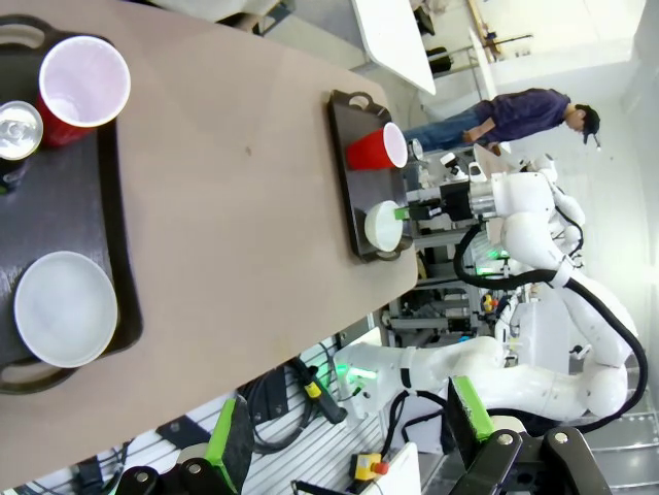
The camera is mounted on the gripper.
How far does the spot at pixel [143, 436] lie from the point of view of this shot in millimeters?
511

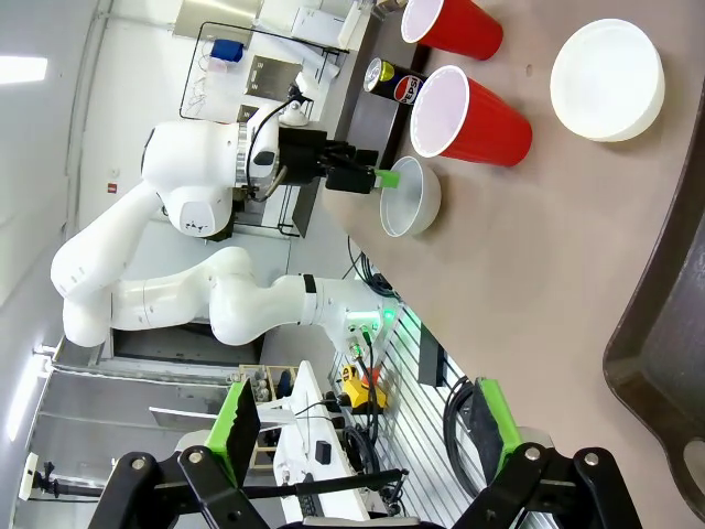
How far does the spot at pixel [589, 36] lie from the point of view of this shot in millimeters?
257

